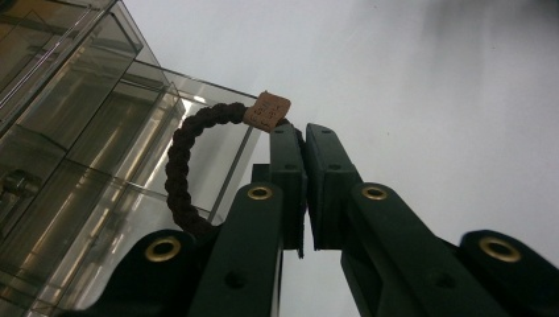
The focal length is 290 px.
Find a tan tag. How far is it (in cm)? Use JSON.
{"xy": [266, 110], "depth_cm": 10.2}
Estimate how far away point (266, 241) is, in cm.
6.0
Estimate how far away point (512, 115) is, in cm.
22.4
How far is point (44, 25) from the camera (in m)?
0.183
